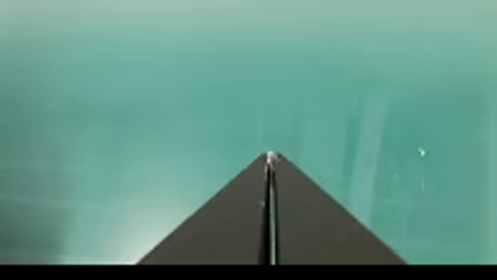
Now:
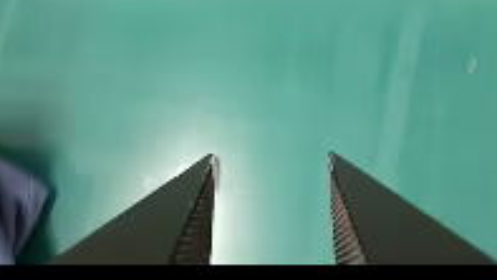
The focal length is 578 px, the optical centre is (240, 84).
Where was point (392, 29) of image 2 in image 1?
[355, 114]
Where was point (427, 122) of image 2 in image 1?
[391, 202]
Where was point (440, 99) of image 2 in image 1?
[402, 180]
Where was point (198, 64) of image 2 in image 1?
[173, 148]
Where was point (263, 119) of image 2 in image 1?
hidden
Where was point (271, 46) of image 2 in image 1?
[243, 131]
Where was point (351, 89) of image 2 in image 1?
[320, 171]
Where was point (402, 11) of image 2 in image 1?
[364, 98]
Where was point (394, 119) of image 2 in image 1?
[361, 200]
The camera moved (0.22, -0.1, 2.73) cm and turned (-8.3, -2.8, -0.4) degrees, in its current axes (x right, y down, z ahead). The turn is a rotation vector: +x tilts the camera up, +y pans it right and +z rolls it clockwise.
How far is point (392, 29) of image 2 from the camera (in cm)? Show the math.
Match in image 1: (355, 114)
Lens distortion: small
Corrected for the turn = (355, 114) rotated by (8.3, 2.8, 0.4) degrees = (385, 31)
Disparity in x = 385 - 392 = -7 px, too small to triangulate
Depth ~ 44.7 cm
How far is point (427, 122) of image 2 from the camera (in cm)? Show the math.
Match in image 1: (391, 202)
Lens distortion: small
Corrected for the turn = (391, 202) rotated by (8.3, 2.8, 0.4) degrees = (418, 119)
Disparity in x = 418 - 427 = -9 px, too small to triangulate
Depth ~ 41.9 cm
